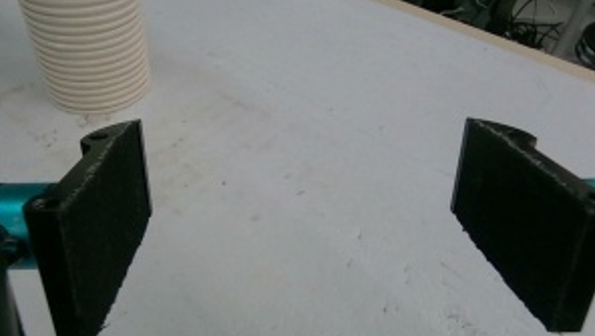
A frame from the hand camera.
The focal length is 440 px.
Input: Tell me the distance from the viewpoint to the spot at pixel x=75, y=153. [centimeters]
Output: 25.4 cm
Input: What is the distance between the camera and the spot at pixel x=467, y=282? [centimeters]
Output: 21.7 cm
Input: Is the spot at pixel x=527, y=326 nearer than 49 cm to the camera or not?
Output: Yes
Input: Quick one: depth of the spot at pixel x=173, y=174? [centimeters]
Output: 25.1 cm
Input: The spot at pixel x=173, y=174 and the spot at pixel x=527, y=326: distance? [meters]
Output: 0.195 m
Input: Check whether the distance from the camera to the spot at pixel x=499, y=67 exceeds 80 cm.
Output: No
